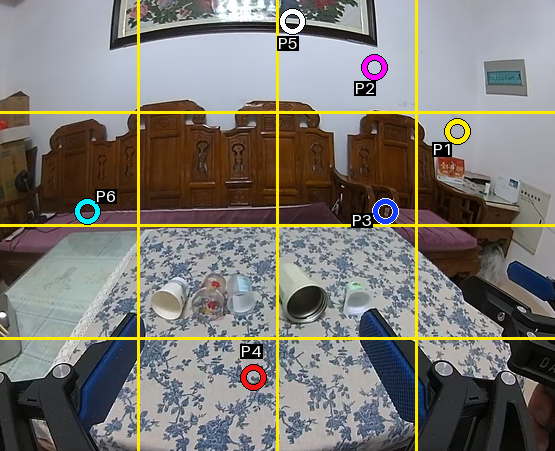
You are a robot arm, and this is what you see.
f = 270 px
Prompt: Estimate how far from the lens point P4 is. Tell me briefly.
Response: The camera is separated from point P4 by 0.39 m.

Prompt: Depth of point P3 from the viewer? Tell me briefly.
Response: Looking through the camera, point P3 is about 1.28 m away.

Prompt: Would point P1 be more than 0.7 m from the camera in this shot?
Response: yes

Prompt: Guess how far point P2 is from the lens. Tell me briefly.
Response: The distance between the lens and point P2 is 1.53 m.

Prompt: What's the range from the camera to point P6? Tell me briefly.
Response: Point P6 has a depth from the camera of 1.51 m.

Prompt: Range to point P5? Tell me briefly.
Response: Looking through the camera, point P5 is about 1.38 m away.

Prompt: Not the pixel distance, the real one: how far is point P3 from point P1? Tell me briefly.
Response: The distance from point P3 to point P1 is 1.19 m.

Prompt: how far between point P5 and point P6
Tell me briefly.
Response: Going straight from point P5 to point P6 covers 1.89 m.

